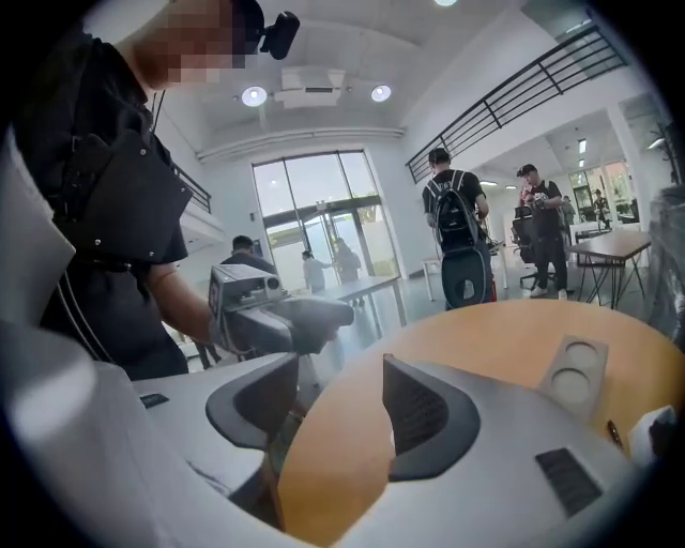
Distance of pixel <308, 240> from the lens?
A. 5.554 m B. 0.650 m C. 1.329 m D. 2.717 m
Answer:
A
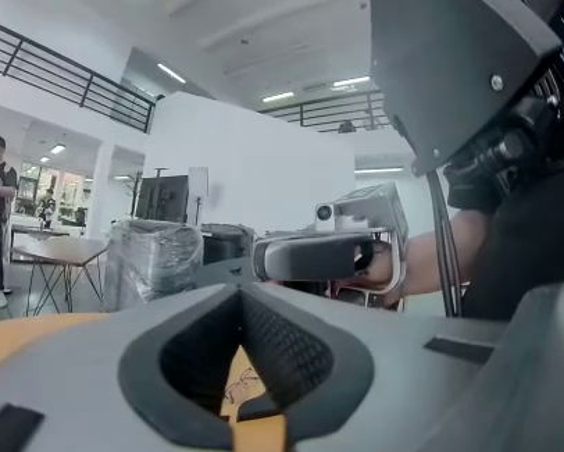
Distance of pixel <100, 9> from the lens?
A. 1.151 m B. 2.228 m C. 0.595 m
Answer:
B
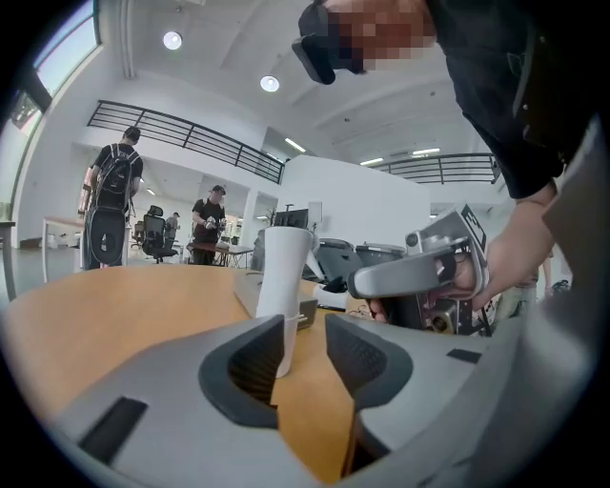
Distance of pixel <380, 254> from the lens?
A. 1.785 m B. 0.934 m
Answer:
A
